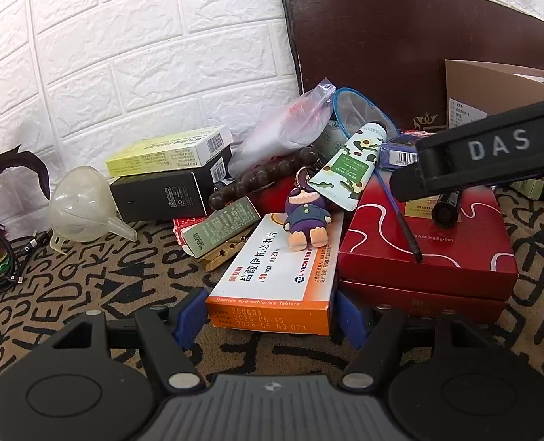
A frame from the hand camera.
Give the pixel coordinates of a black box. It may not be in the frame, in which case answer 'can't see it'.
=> (168, 175)
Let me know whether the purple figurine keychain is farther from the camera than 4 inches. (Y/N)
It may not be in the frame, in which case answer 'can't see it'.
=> Y.
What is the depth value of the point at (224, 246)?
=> 8.6 inches.
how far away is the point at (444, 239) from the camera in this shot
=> 5.6 inches.
